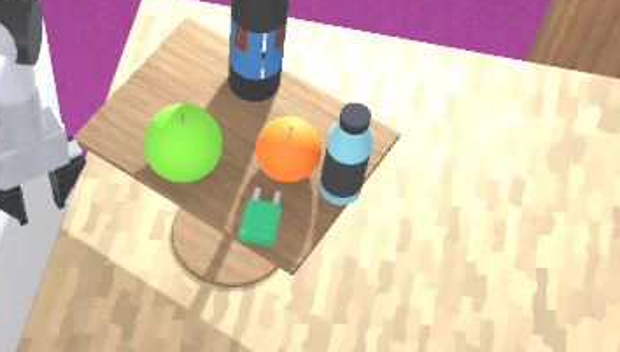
Prompt: whether pixel 114,223 is farther from the viewer than the bottle seen at 258,18
Response: Yes.

Prompt: what is distance of pixel 559,165 to the camera
Use m. Roughly is fine.
Response: 1.5

Prompt: quick q: pixel 251,168 farther from cam than pixel 0,197?
Response: Yes.

Prompt: How far is it from pixel 559,165 over to the bottle seen at 258,18 in m? Roughly is fine.
Response: 0.6

Prompt: When you look at this photo, can you tell me which of the two, pixel 198,151 or pixel 197,298, is positioned farther away from the camera that took it?
Response: pixel 197,298

Prompt: Looking at this photo, what's the depth of pixel 480,168 in m? Roughly is fine.
Response: 1.5

